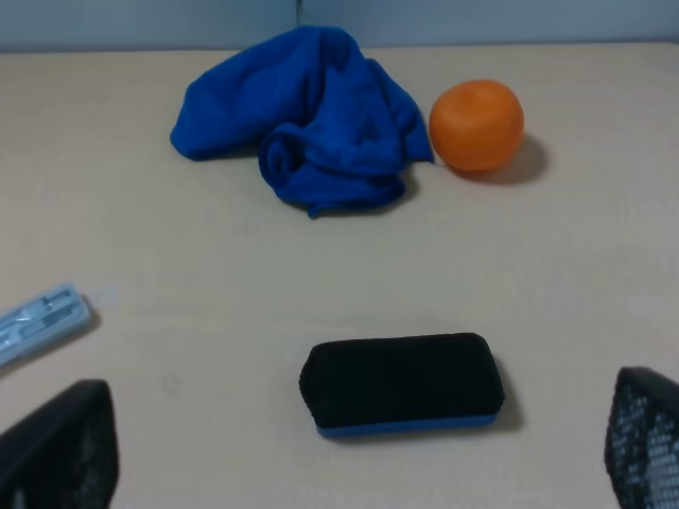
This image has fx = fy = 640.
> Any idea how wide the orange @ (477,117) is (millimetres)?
Around 72 mm across.
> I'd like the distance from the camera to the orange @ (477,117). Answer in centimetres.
49.6 cm from the camera.
